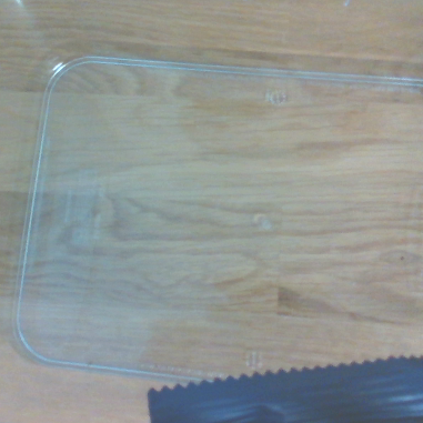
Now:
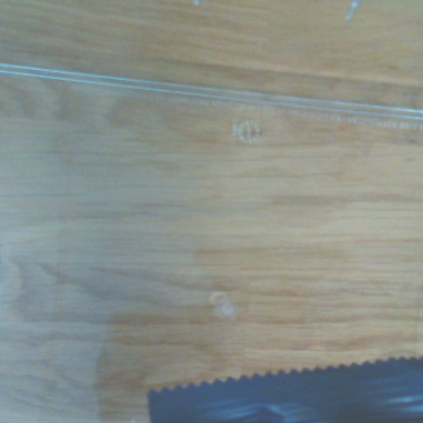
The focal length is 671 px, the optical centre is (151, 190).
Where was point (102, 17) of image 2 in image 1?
[168, 21]
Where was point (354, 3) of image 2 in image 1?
[350, 5]
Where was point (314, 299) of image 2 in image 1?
[330, 216]
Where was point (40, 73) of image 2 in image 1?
[124, 62]
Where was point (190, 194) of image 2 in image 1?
[236, 144]
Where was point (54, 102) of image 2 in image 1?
[135, 82]
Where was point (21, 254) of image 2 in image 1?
[113, 192]
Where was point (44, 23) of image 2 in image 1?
[126, 27]
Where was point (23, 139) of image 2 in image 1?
[113, 109]
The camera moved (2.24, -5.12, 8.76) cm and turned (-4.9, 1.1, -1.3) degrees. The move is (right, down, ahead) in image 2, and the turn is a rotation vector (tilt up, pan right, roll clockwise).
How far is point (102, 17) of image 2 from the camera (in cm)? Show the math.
Match in image 1: (168, 21)
Lens distortion: small
Corrected for the turn = (168, 21) rotated by (4.9, -1.1, 1.3) degrees = (160, -41)
Parallax in x = 160 − 102 = 58 px
Pixels from centre = 160 − 151 = 9 px
Depth = (focal length × move right − pixels from centre × move ahead) / parallax = (671 × 2.24 − 9 × 8.76) / 58 = (1503.04 − 78.84) / 58 = 1424.2 / 58 = 24.6 cm
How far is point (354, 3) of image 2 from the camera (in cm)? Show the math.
Match in image 1: (350, 5)
Lens distortion: small
Corrected for the turn = (350, 5) rotated by (4.9, -1.1, 1.3) degrees = (346, -53)
Parallax in y = -53 − 3 = -56 px
Pixels from centre = -53 − 190 = -243 px
Depth = (focal length × move down − pixels from centre × move ahead) / parallax = (671 × (-5.12) − (-243) × 8.76) / (-56) = (-3435.52 − (-2128.68)) / (-56) = -1306.84 / (-56) = 23.3 cm
